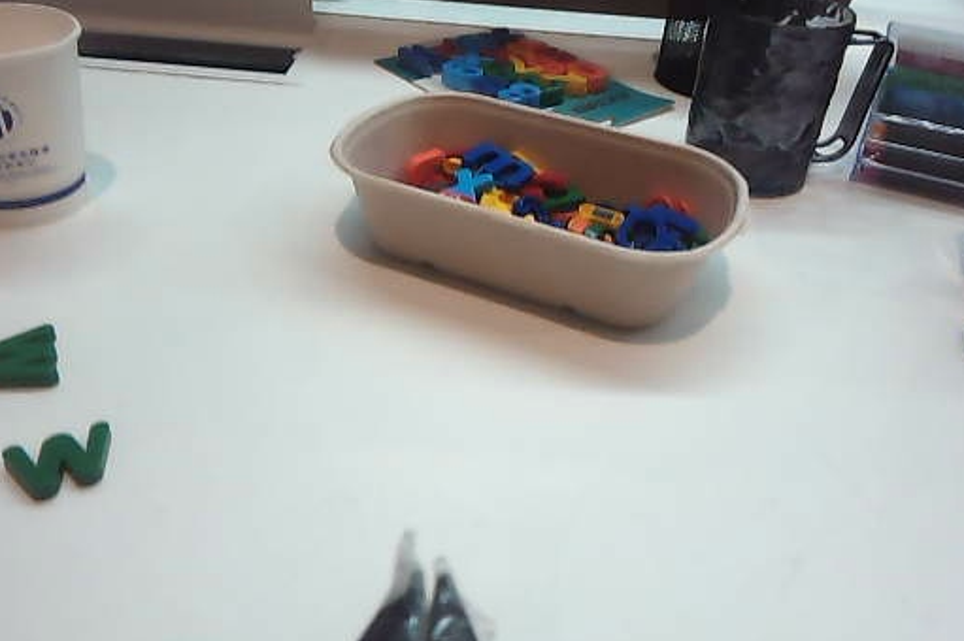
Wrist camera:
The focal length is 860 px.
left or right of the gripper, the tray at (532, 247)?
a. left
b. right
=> b. right
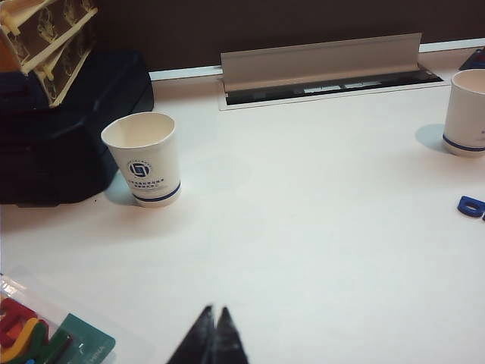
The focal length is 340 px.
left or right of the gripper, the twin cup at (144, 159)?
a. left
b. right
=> a. left
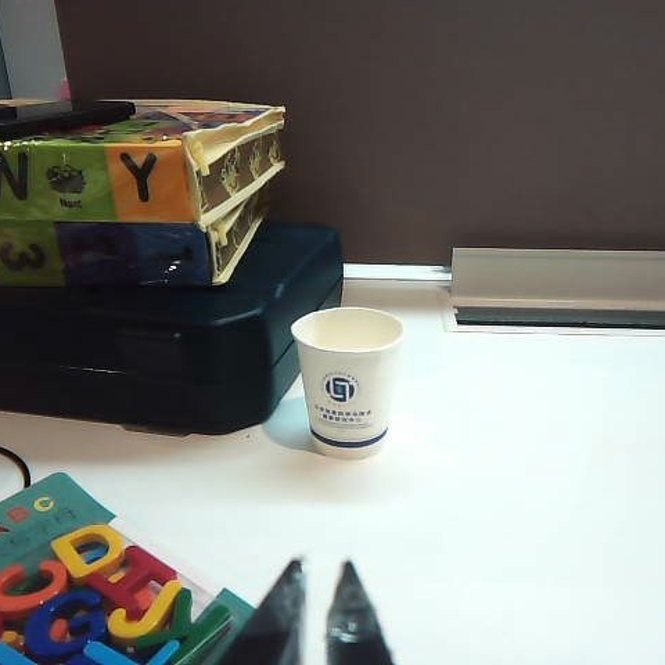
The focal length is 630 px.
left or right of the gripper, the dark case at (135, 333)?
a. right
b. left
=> b. left
